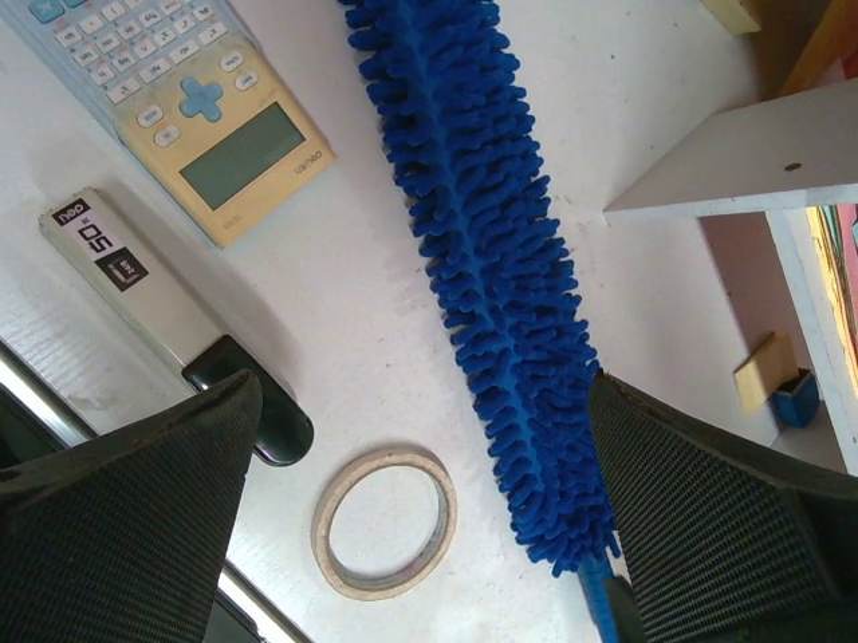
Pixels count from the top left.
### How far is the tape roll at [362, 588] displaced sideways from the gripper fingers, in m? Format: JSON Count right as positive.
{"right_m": -0.038}

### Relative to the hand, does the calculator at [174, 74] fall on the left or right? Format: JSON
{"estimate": "left"}

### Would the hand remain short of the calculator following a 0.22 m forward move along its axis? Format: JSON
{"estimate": false}

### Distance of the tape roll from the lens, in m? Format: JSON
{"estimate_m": 0.313}

